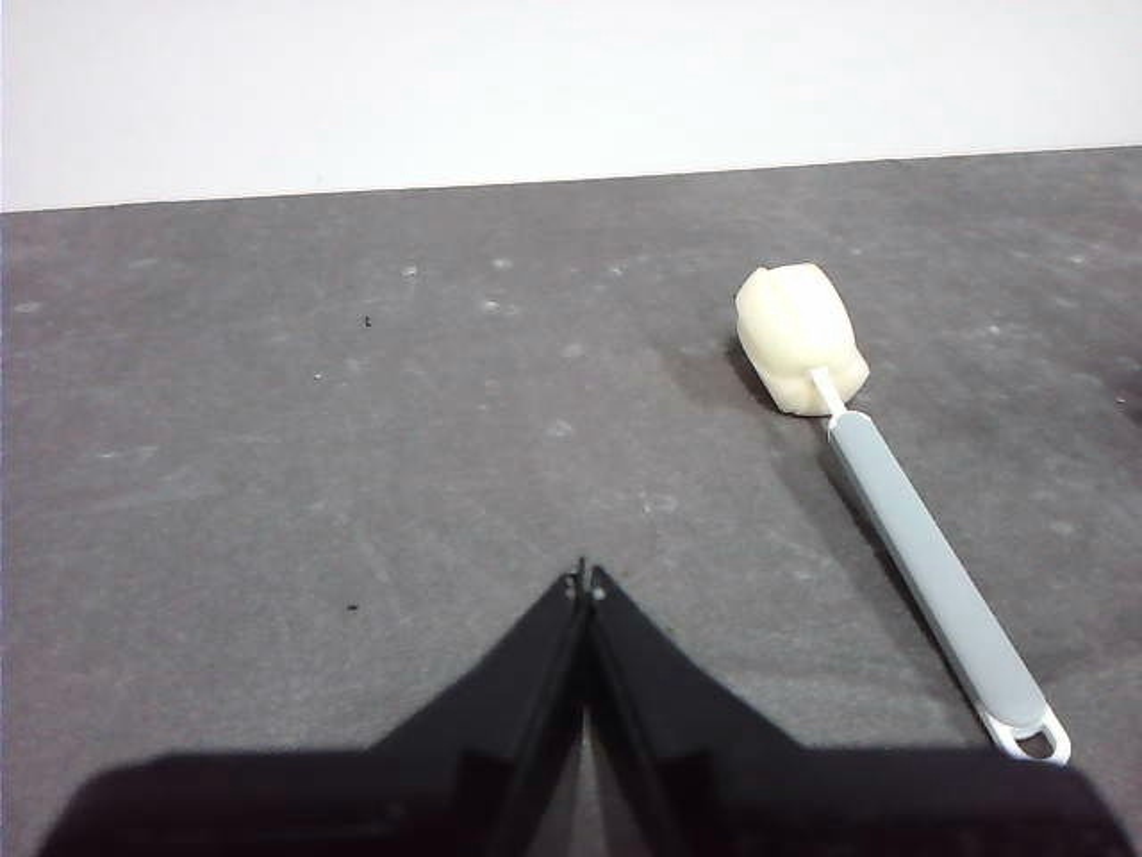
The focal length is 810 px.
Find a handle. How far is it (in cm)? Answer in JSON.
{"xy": [1009, 700], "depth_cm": 24.5}
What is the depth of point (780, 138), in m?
0.78
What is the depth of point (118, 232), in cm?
62.9
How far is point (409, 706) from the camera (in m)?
0.26
